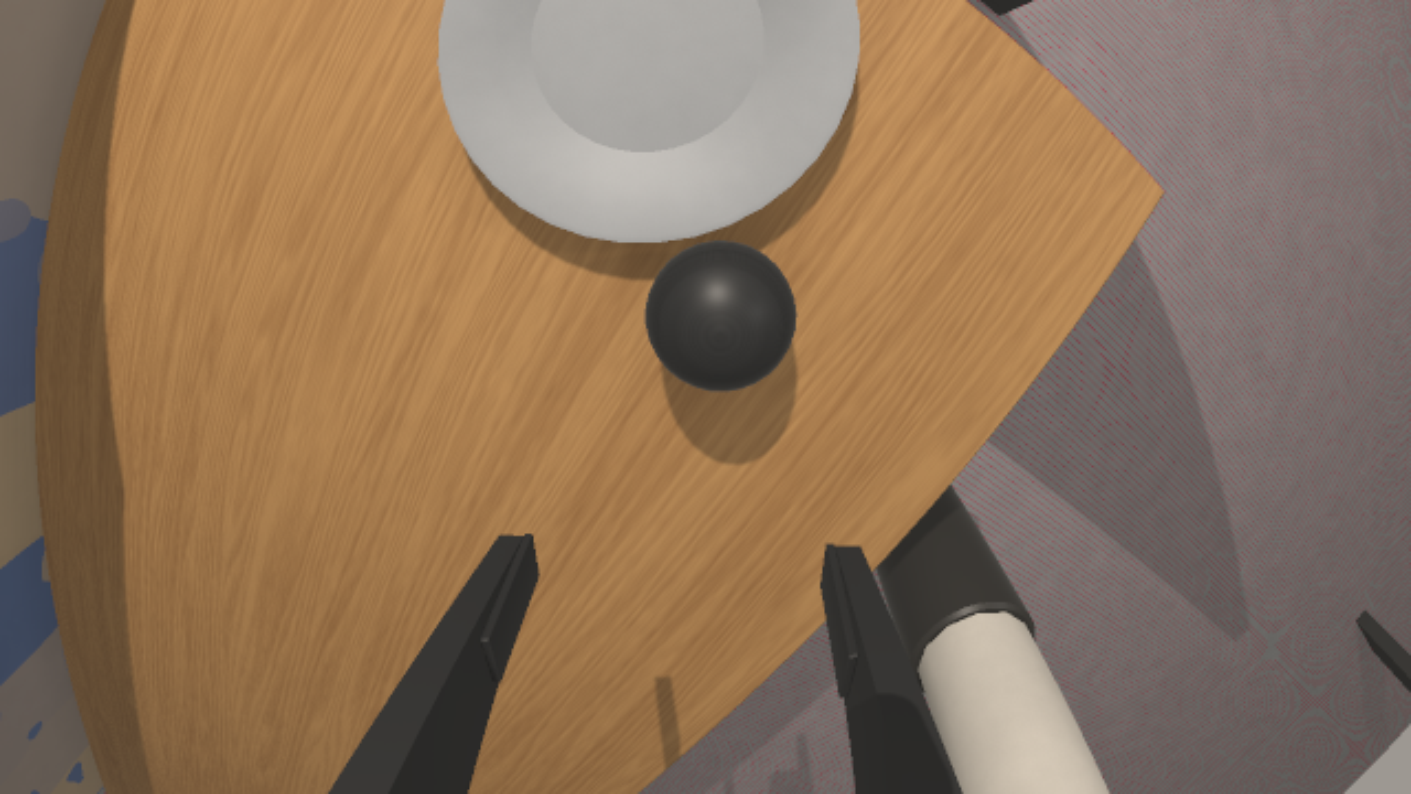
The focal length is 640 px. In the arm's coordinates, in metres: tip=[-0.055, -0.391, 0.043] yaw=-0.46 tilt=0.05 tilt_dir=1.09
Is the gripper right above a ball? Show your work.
Ball: pixel (719, 316)
Going straight down, the gripper lands at: (697, 386)
Gap right in the image ≈ 0.010 m
Gap up in the image ≈ 0.039 m
Image right, in the arm's axes = (cos(yaw), sin(yaw)) = (cos(-0.46), sin(-0.46)) = (0.896, -0.444)
Image up, in the arm's axes = (-sin(yaw), cos(yaw)) = (0.444, 0.896)
Move = gap right × image right + gap up × image up = 0.010 × (0.896, -0.444) + 0.039 × (0.444, 0.896) = (0.026, 0.031) m
Goal = tip + move = (-0.055, -0.391) + (0.026, 0.031) = (-0.029, -0.360) m
Length of the move = √(0.026² + 0.031²) = 0.040 m
Lined up (within 0.02 m)? 0.040 ≥ 0.02, so no
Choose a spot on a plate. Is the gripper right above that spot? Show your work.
Plate: pixel (647, 104)
Going straight down, the gripper lands at: (697, 386)
Gap right in the image ≈ -0.025 m
Gap up in the image ≈ 0.126 m
Image right, in the arm's axes = (cos(yaw), sin(yaw)) = (cos(-0.46), sin(-0.46)) = (0.896, -0.444)
Image up, in the arm's axes = (-sin(yaw), cos(yaw)) = (0.444, 0.896)
Move = gap right × image right + gap up × image up = -0.025 × (0.896, -0.444) + 0.126 × (0.444, 0.896) = (0.034, 0.124) m
Goal = tip + move = (-0.055, -0.391) + (0.034, 0.124) = (-0.021, -0.267) m
Length of the move = √(0.034² + 0.124²) = 0.129 m
Lined up (within 0.02 m)? 0.129 ≥ 0.02, so no
